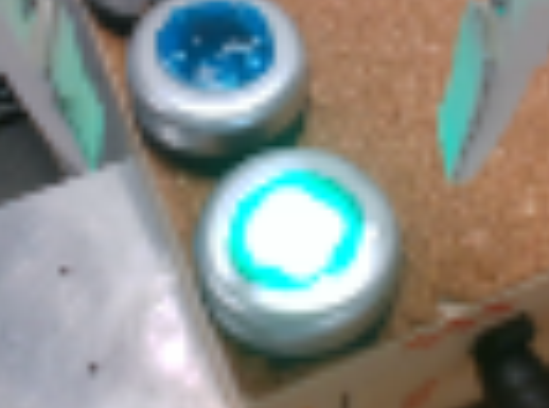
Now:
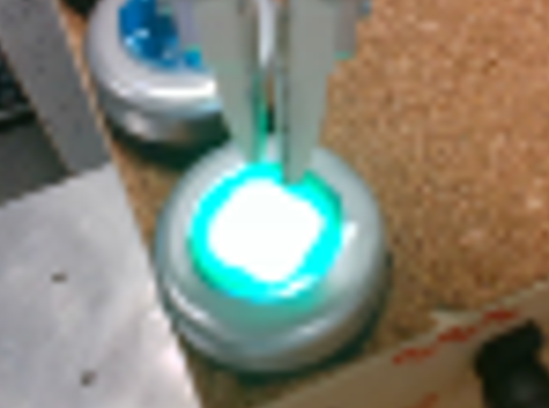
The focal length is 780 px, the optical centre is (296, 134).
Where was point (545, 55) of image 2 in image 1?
[538, 76]
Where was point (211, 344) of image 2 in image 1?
[246, 330]
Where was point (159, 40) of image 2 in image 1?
[195, 61]
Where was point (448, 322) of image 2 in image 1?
[453, 313]
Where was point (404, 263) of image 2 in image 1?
[413, 261]
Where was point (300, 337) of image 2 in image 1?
[325, 325]
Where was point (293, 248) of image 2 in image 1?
[320, 248]
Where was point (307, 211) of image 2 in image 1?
[331, 215]
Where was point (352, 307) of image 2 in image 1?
[371, 300]
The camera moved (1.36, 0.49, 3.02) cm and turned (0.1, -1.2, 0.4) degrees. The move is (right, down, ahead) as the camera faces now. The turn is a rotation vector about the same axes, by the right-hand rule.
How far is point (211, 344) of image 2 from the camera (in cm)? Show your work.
Same point in image 1: (246, 330)
Lens distortion: small
Without the rotation = (246, 330) rotated by (-0.1, 1.2, -0.4) degrees = (264, 332)
Disparity in x = 264 - 211 = 53 px
Pixels from centre = 264 - 296 = -32 px
Depth = (focal length * move right - pixels from centre * move ahead) / disparity = (780 * 1.36 - (-32) * 3.02) / 53 = (1060.8 - (-96.64)) / 53 = 1157.44 / 53 = 21.8 cm
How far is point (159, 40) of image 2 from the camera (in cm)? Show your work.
Same point in image 1: (195, 61)
Lens distortion: small
Without the rotation = (195, 61) rotated by (-0.1, 1.2, -0.4) degrees = (211, 63)
Disparity in x = 211 - 159 = 52 px
Pixels from centre = 211 - 296 = -85 px
Depth = (focal length * move right - pixels from centre * move ahead) / disparity = (780 * 1.36 - (-85) * 3.02) / 52 = (1060.8 - (-256.7)) / 52 = 1317.5 / 52 = 25.3 cm
